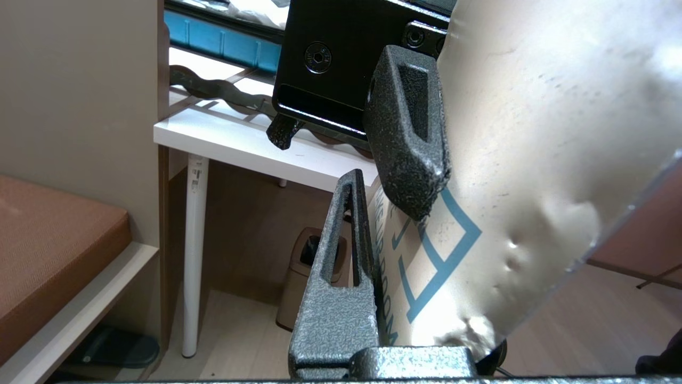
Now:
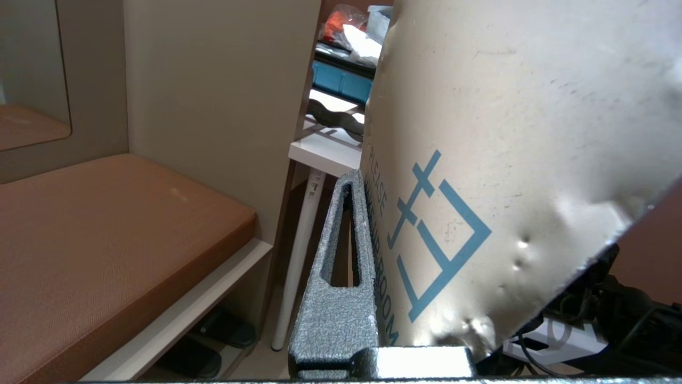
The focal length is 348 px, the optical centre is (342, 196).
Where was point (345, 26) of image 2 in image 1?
out of view
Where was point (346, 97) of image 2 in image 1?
[231, 60]
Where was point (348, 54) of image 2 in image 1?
[227, 7]
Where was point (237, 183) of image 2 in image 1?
[95, 179]
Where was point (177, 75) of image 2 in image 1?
out of view
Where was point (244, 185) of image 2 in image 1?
[105, 182]
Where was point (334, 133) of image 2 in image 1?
[215, 106]
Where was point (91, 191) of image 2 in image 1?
out of view
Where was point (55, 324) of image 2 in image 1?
out of view
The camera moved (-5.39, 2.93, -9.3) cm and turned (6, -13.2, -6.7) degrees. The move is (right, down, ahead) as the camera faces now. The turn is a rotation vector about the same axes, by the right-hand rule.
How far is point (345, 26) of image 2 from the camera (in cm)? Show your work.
Same point in image 1: out of view, so can't triangulate
Estimated depth ≈ 121.5 cm
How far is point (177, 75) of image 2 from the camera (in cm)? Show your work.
Same point in image 1: out of view, so can't triangulate
Estimated depth ≈ 81.2 cm
